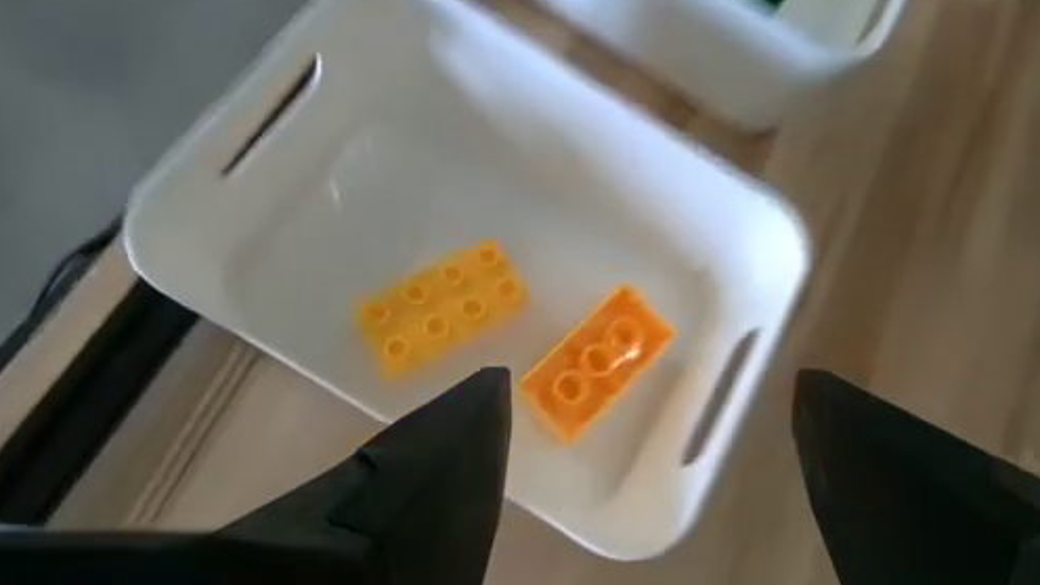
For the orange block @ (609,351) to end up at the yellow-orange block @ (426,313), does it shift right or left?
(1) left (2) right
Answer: 1
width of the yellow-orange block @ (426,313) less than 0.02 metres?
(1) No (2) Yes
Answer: 1
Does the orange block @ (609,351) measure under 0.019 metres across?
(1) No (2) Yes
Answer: 1
